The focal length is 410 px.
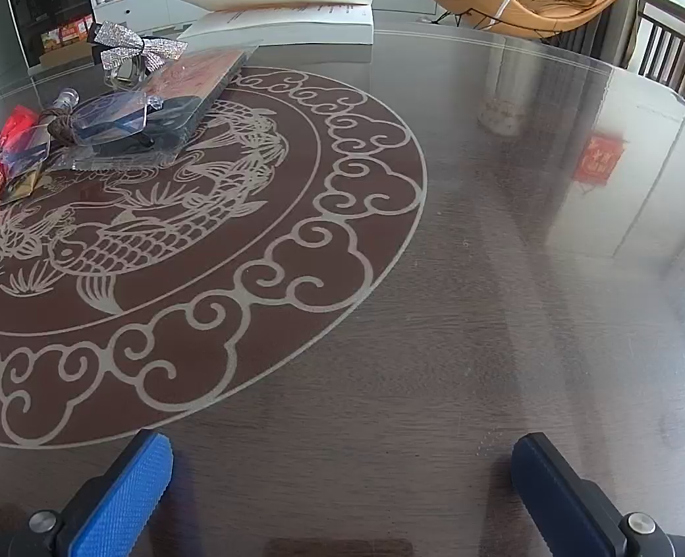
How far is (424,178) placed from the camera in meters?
0.200

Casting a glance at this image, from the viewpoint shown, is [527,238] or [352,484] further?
[527,238]

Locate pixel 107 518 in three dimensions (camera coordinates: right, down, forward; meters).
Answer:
(-0.051, 0.050, 0.065)

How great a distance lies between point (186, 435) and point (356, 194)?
12.9cm

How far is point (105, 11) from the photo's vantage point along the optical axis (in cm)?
213.3

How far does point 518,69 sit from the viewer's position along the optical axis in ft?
1.125

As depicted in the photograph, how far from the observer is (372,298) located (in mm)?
149

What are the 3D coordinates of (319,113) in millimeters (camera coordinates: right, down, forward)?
(-15, -107, 248)

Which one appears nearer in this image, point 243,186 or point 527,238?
point 527,238

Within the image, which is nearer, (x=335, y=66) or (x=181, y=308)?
(x=181, y=308)

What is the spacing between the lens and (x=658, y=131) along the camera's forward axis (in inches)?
11.62

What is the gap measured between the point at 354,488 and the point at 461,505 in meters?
0.032

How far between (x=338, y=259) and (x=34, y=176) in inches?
8.76

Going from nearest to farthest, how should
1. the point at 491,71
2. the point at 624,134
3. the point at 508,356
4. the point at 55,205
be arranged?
the point at 508,356 < the point at 55,205 < the point at 624,134 < the point at 491,71

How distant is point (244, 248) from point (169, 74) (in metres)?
0.228

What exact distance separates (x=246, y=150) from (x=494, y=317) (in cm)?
15.9

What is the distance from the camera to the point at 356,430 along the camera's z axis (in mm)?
116

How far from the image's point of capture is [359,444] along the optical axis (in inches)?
4.43

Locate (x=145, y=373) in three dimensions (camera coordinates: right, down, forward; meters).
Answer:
(-0.068, 0.032, 0.126)

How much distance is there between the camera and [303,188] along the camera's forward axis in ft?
0.631

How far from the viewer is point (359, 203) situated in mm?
185

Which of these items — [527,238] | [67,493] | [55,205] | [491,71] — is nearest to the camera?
[67,493]

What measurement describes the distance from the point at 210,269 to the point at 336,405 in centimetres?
7.6
